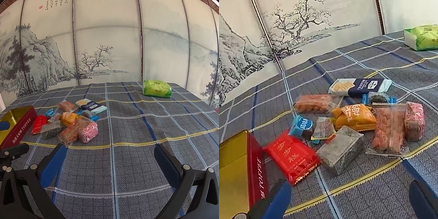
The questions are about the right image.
Q1. From end to end, how long is the grey-green block at (341, 152)?
A1. Roughly 2.5 inches

Q2. What's the distance to the navy cracker packet at (360, 86) from the camera position?
A2. Roughly 13.4 inches

Q3. How wide do my fingers need to spread to hold the grey-green block at (341, 152)?
A3. Roughly 1.5 inches

Q4. dist the open red toffee tin at (258, 169) to the grey-green block at (341, 152)?
A4. Roughly 5.1 inches

